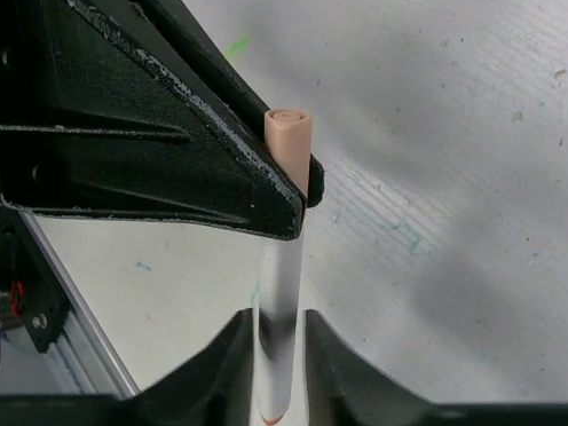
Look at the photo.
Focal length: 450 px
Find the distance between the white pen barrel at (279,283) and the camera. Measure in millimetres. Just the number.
136
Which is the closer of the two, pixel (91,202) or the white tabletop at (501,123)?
pixel (91,202)
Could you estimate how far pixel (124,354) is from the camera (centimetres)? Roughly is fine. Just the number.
34
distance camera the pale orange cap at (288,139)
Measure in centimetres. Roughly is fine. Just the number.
11
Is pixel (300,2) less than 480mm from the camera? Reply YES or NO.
YES
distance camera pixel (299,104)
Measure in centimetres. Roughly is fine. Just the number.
23
